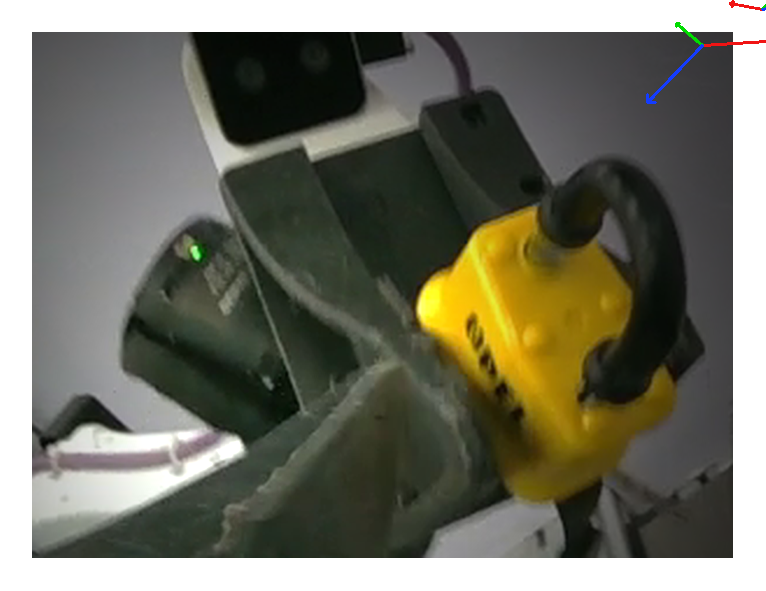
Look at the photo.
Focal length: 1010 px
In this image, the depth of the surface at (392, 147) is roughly eleven inches.
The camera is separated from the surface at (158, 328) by fourteen inches.
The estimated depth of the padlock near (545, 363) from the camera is seven inches.
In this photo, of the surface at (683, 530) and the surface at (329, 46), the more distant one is the surface at (683, 530).
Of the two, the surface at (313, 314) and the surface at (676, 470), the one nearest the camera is the surface at (313, 314).
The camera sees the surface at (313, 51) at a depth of eleven inches.
